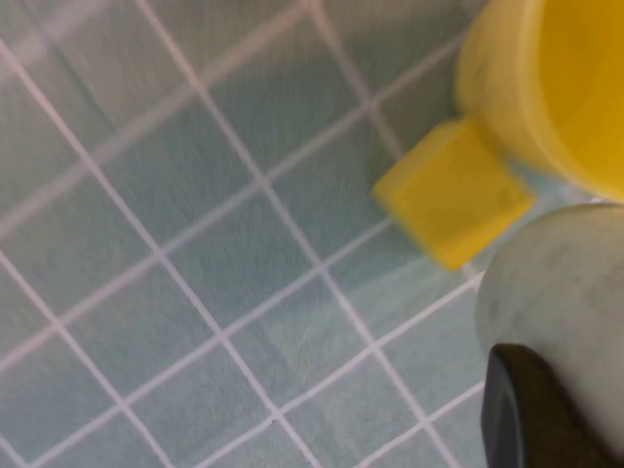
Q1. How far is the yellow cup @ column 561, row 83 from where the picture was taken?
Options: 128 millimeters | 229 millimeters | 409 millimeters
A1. 229 millimeters

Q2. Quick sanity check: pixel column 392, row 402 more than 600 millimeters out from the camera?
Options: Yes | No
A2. No

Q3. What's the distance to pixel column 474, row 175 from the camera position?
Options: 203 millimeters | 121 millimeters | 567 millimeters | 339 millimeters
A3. 203 millimeters

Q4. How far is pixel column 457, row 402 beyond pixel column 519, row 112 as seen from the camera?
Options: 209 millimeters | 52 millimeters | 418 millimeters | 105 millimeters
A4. 105 millimeters

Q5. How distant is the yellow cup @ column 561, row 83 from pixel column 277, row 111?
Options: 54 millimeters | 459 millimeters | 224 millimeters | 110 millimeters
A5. 110 millimeters

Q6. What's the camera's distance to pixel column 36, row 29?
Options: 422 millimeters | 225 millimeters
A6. 225 millimeters

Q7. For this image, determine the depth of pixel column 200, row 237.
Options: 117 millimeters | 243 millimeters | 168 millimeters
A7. 243 millimeters

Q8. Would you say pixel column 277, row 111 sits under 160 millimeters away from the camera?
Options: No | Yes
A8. No

